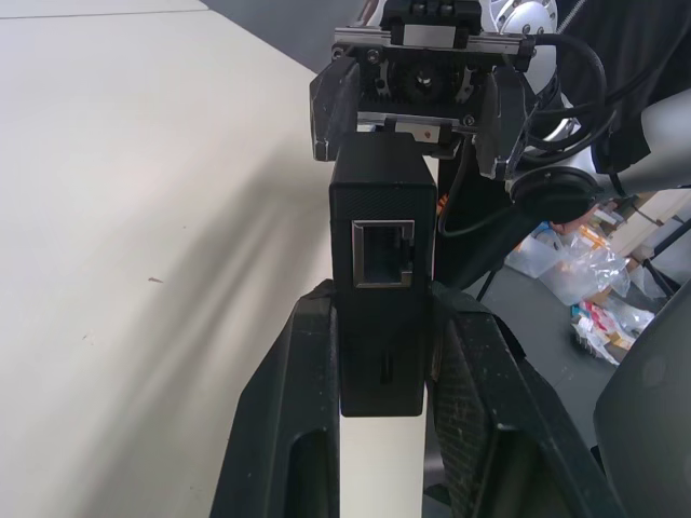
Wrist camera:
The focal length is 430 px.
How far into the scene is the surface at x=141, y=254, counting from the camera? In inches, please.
The surface at x=141, y=254 is at a depth of 9.3 in.
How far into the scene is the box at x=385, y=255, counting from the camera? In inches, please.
The box at x=385, y=255 is at a depth of 3.4 in.
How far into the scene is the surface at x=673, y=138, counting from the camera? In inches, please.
The surface at x=673, y=138 is at a depth of 11.7 in.
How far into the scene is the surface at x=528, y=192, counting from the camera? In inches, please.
The surface at x=528, y=192 is at a depth of 13.7 in.
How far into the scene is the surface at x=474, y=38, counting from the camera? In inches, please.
The surface at x=474, y=38 is at a depth of 6.1 in.
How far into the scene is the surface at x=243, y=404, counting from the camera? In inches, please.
The surface at x=243, y=404 is at a depth of 2.6 in.
